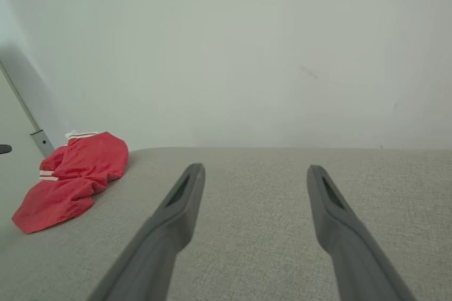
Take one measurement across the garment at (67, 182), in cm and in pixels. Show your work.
Real span ≈ 20.5 cm
Opposite edges: (20, 230), (115, 136)
Span in the image = √((115 − 20)² + (230 − 136)²) = 134 px
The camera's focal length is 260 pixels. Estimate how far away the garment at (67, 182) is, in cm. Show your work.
Depth = focal length × real span / span in the image = 260 × 20.5 / 134 = 39.8 cm
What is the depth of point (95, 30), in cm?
72.2
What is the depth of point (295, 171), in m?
0.332
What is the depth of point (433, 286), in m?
0.164
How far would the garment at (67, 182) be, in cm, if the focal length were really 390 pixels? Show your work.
Depth = focal length × real span / span in the image = 390 × 20.5 / 134 = 59.7 cm
